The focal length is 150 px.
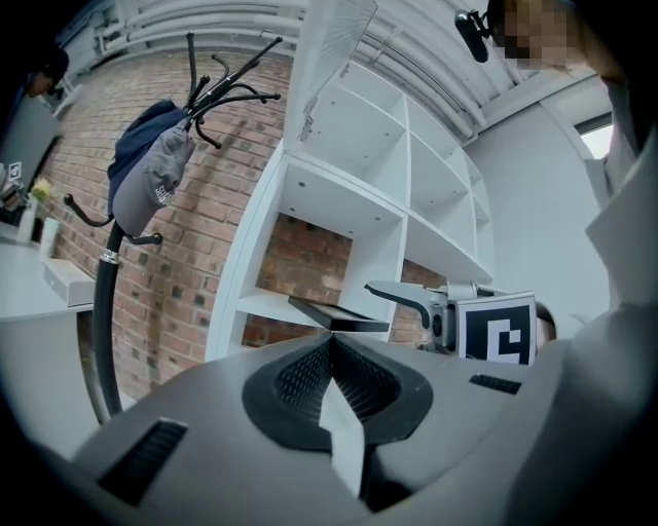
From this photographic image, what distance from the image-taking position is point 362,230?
1.479 feet

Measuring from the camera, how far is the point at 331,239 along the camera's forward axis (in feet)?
1.993

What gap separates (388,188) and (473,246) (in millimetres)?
432

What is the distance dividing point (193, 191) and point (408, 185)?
707 mm

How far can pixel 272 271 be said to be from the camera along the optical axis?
0.518 meters

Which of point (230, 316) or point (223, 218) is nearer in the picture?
point (230, 316)

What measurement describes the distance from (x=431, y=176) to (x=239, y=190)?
77.1 cm

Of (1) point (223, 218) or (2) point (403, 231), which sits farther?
(1) point (223, 218)

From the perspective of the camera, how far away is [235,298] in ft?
0.642

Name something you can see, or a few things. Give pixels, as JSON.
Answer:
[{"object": "coat rack", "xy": [106, 308]}]

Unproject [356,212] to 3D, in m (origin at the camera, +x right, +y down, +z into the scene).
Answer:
(0.063, -0.116, 0.359)

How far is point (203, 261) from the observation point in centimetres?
43.6

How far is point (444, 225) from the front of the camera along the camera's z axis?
635mm

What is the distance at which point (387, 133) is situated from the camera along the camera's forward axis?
1.399 ft

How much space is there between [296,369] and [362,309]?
1.068 feet

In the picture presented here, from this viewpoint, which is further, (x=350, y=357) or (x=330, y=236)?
(x=330, y=236)

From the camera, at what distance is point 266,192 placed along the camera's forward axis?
0.731 feet

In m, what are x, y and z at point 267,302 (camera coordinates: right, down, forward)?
(-0.106, 0.072, 0.250)
